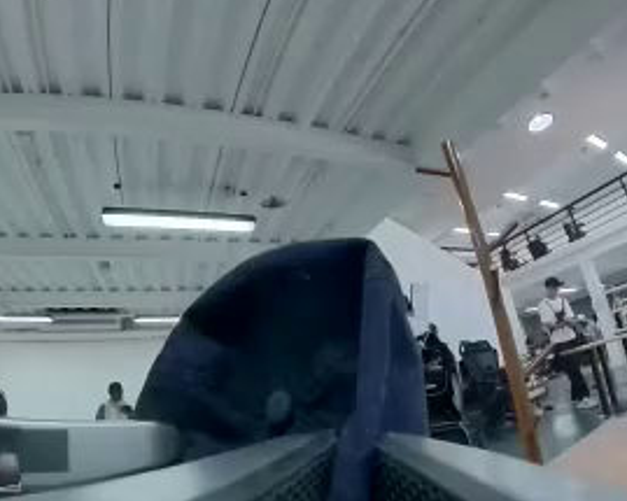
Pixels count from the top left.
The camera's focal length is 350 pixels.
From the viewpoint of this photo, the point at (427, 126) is 2.475 metres away.
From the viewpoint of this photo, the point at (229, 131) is 2.177 metres away.
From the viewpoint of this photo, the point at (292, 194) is 3.259 metres away.
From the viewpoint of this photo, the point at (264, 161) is 2.765 metres away.
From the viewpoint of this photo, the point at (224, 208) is 3.341 metres away.
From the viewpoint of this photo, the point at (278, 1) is 1.557 metres away.
